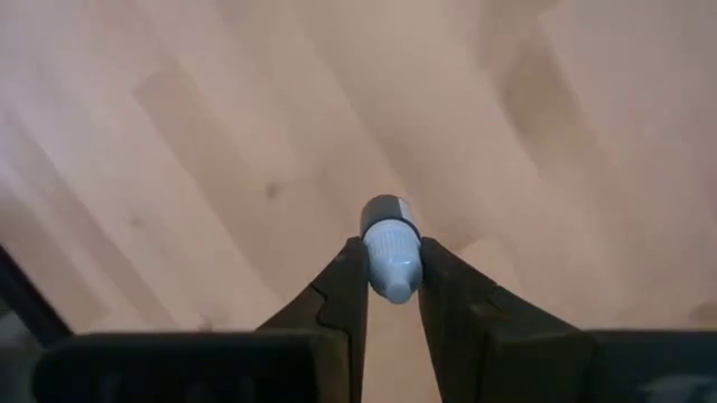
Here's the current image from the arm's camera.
The tiny food coloring bottle at (391,249) or the surface at (341,198), which one's closer?
tiny food coloring bottle at (391,249)
Say the depth of the surface at (426,165). (in cm) Leave out the unit.
27.8
Please report the distance between the lens and the surface at (168,183). (in cm) Leave out the unit.
29.6
what depth is the surface at (420,149) at
(in cm) Leave out the unit.
27.6
Need depth of the surface at (640,246) from the camera. (in cm) Leave out the unit.
27.8
From the camera, how far is the surface at (441,371) (cm)? Leave out the unit.
8.3
What distance is the surface at (151,147) from the camera at (cm)? Leave out the unit.
29.1
